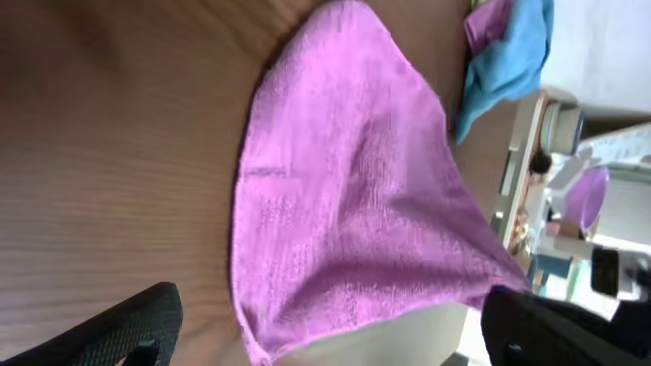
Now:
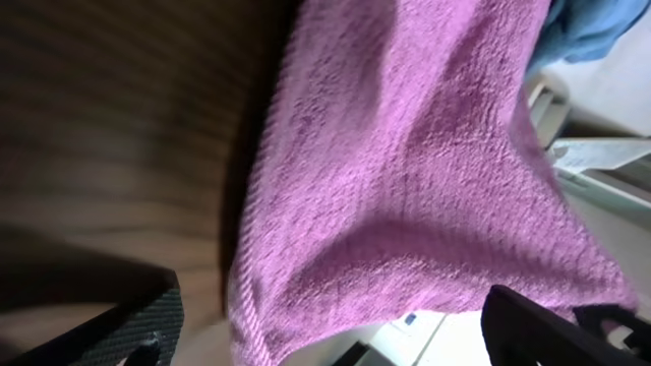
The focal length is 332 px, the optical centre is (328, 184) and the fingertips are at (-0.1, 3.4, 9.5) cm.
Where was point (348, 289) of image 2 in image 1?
[310, 307]
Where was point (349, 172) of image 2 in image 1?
[300, 242]
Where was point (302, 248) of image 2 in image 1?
[282, 288]
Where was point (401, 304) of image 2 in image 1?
[351, 314]
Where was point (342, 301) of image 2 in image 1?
[309, 315]
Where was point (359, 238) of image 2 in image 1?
[317, 277]
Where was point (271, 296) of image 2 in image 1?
[268, 317]
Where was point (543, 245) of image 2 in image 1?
[439, 259]
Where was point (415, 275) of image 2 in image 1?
[349, 292]
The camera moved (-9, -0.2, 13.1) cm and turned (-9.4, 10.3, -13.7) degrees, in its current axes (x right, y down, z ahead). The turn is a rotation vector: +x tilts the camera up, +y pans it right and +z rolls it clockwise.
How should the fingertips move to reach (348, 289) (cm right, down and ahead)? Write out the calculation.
Same point in image 1: (310, 307)
Lens distortion: small
With the camera's turn undone = (310, 307) rotated by (9.4, -10.3, 13.7) degrees = (229, 237)
Parallax in x = 229 − 348 = -119 px
Pixels from centre = 229 − 328 = -99 px
Depth = (focal length × move right − pixels from centre × move ahead) ÷ parallax = (332 × (-9) − (-99) × 13.1) ÷ (-119) = (-2988 − (-1296.9)) ÷ (-119) = -1691.1 ÷ (-119) = 14.2 cm
Right of the camera = (x − centre x) × depth ÷ focal length = (348 − 328) × 14.2 ÷ 332 = 0.9 cm
Down from the camera = (y − centre y) × depth ÷ focal length = (289 − 184) × 14.2 ÷ 332 = 4.5 cm
From the fingertips = (right, down, depth) − fingertips = (0.9, 4.5, 14.2) − (-0.1, 3.4, 9.5) = (1.0, 1.1, 4.7) cm
Between the fingers? no
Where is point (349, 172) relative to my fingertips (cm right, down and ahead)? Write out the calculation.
Same point in image 1: (300, 242)
Lens distortion: small
With the camera's turn undone = (300, 242) rotated by (9.4, -10.3, 13.7) degrees = (233, 173)
Parallax in x = 233 − 349 = -116 px
Pixels from centre = 233 − 328 = -95 px
Depth = (focal length × move right − pixels from centre × move ahead) ÷ parallax = (332 × (-9) − (-95) × 13.1) ÷ (-116) = (-2988 − (-1244.5)) ÷ (-116) = -1743.5 ÷ (-116) = 15.0 cm
Right of the camera = (x − centre x) × depth ÷ focal length = (349 − 328) × 15.0 ÷ 332 = 0.9 cm
Down from the camera = (y − centre y) × depth ÷ focal length = (172 − 184) × 15.0 ÷ 332 = -0.5 cm
From the fingertips = (right, down, depth) − fingertips = (0.9, -0.5, 15.0) − (-0.1, 3.4, 9.5) = (1.0, -3.9, 5.5) cm
Between the fingers? no
